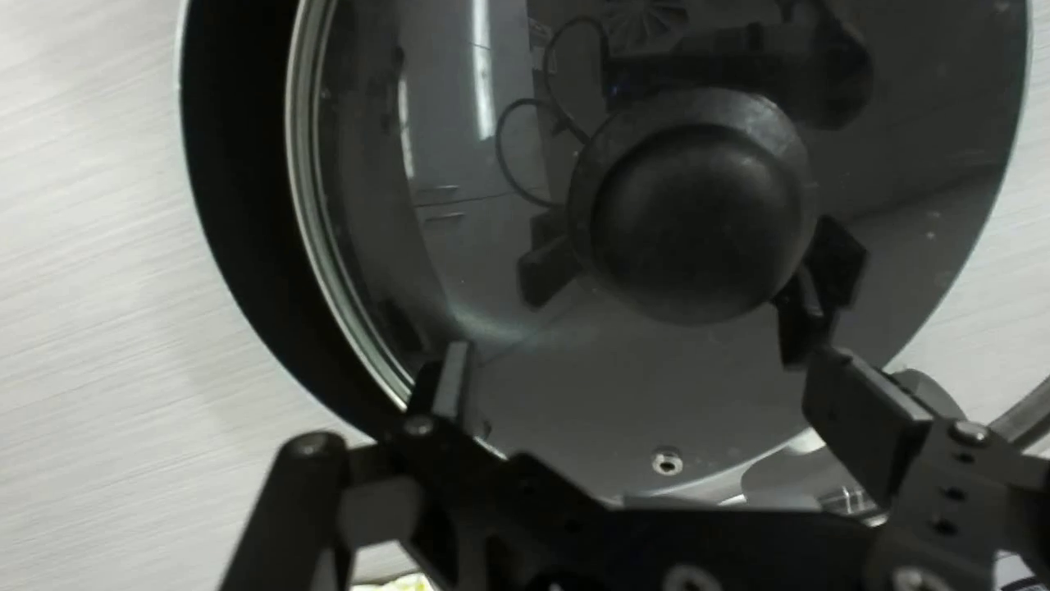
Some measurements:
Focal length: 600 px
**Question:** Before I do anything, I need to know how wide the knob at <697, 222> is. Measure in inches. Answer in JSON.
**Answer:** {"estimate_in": 2.1}

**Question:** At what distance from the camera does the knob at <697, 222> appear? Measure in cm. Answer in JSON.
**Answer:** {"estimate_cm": 12.7}

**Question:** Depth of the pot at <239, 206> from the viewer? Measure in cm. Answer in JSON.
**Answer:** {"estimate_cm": 18.5}

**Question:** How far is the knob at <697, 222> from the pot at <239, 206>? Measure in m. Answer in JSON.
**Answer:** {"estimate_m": 0.138}

